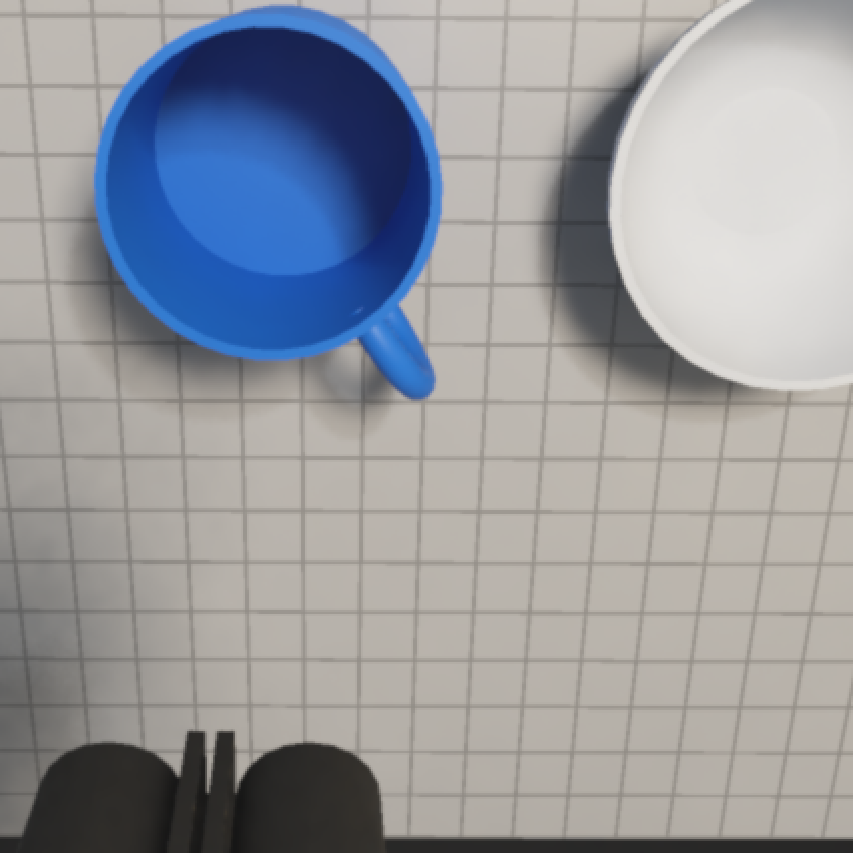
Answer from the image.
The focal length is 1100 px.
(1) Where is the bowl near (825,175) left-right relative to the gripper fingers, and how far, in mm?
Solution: About 178 millimetres right.
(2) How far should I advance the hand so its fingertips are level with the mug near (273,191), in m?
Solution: 0.282 metres in the pointing direction.
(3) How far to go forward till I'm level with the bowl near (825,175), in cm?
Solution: Roughly 27.8 centimetres ahead of the tips.
